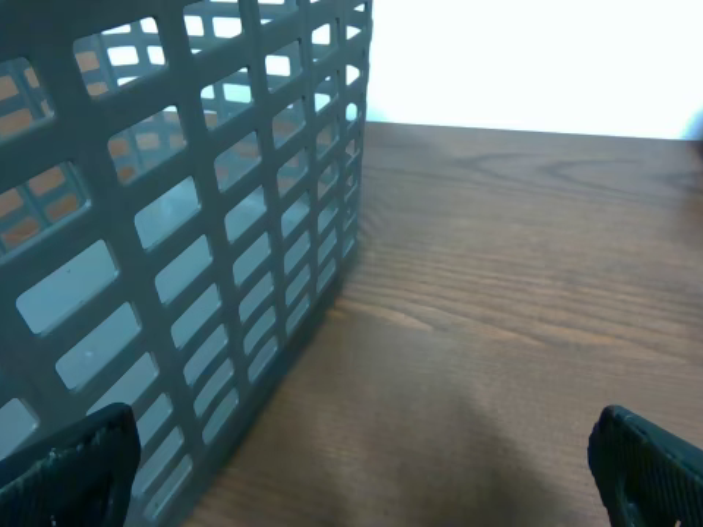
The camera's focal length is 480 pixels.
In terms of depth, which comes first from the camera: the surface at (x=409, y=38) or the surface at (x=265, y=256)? The surface at (x=265, y=256)
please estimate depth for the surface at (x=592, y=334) ~312 mm
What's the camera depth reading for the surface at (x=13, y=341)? ~109 mm
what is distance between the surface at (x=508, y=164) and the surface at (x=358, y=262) ~224 mm
